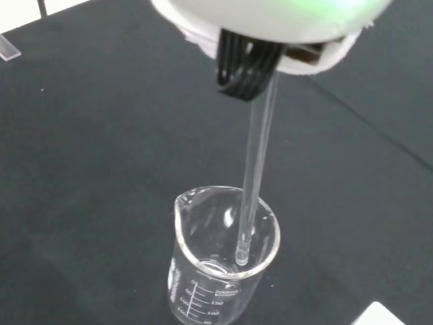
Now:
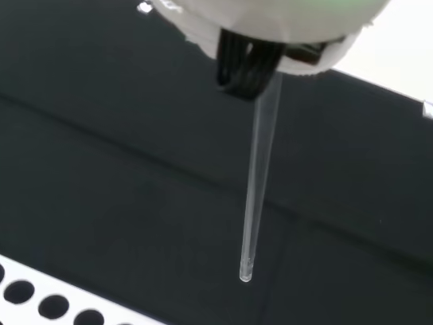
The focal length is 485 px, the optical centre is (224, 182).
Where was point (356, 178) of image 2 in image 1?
out of view
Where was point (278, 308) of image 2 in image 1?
out of view
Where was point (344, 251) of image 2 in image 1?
out of view
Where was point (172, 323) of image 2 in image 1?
out of view
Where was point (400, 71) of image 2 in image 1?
out of view
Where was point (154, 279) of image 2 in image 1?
out of view
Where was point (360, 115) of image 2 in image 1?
out of view
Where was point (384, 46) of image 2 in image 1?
out of view
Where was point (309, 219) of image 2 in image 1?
out of view
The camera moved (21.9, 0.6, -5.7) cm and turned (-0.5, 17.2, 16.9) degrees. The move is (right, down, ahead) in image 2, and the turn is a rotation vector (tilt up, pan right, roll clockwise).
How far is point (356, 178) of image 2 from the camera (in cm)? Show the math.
In image 1: out of view, so can't triangulate
Depth ≈ 67.2 cm
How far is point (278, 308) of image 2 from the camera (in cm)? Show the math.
In image 1: out of view, so can't triangulate
Depth ≈ 51.2 cm
